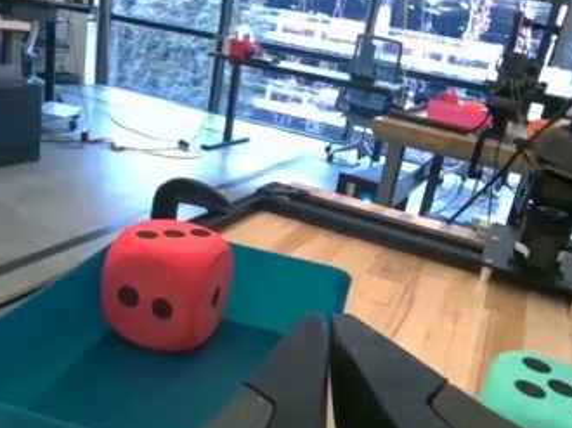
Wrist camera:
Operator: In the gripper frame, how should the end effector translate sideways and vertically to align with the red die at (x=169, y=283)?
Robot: Move 9.0 centimetres left and 11.1 centimetres down.
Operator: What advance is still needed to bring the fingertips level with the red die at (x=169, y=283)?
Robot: Estimated 26.6 centimetres.
